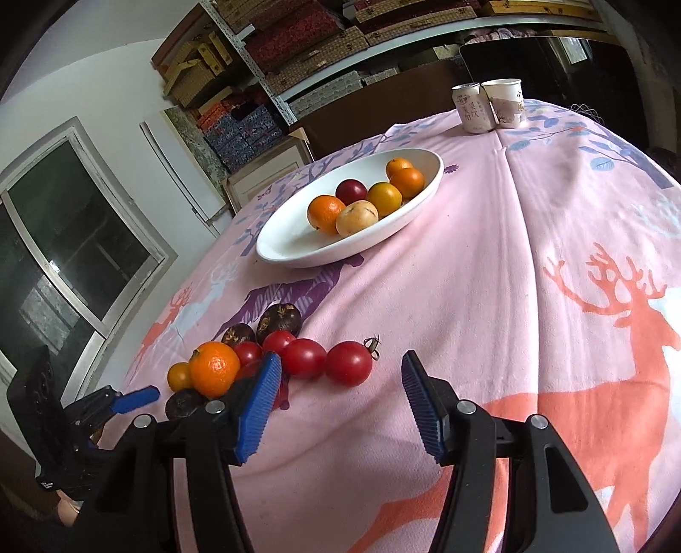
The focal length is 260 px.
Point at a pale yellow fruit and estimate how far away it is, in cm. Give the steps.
Position in the image: (356, 218)
Edge pixels: (336, 226), (376, 208)
Span in pixels = √((376 - 336)² + (226 - 208)²) = 44 px
Actual span ≈ 4.4 cm
Depth = focal length × actual span / span in pixels = 260 × 4.4 / 44 = 26.0 cm
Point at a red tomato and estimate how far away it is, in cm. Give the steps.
Position in the image: (349, 364)
Edge pixels: (326, 356), (371, 370)
Span in pixels = √((371 - 326)² + (370 - 356)²) = 47 px
Actual span ≈ 2.9 cm
Depth = focal length × actual span / span in pixels = 260 × 2.9 / 47 = 16.0 cm
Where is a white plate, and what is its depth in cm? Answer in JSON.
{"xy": [290, 247], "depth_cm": 33.1}
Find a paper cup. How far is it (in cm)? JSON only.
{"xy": [507, 103], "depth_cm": 28.2}
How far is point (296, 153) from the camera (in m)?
1.219
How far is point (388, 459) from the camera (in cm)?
11.5
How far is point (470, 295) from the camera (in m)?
0.163
